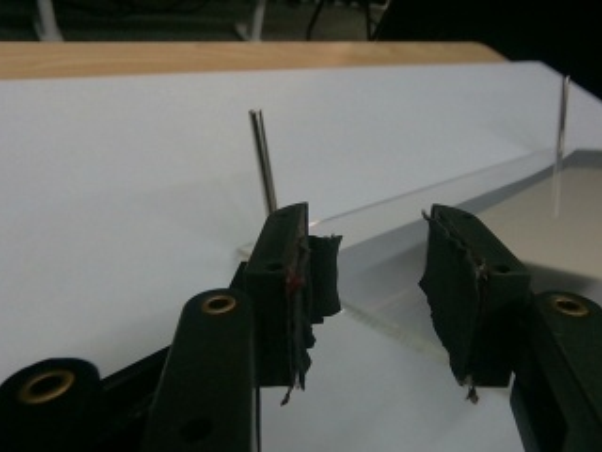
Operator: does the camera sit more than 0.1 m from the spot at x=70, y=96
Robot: Yes
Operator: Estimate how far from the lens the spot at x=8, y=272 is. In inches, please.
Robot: Roughly 6.8 in
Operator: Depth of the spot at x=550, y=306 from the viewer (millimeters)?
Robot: Roughly 67 mm
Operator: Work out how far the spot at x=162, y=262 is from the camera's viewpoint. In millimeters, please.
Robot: Roughly 192 mm
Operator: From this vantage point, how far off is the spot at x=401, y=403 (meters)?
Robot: Roughly 0.170 m
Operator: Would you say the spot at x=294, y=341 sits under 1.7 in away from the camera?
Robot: No
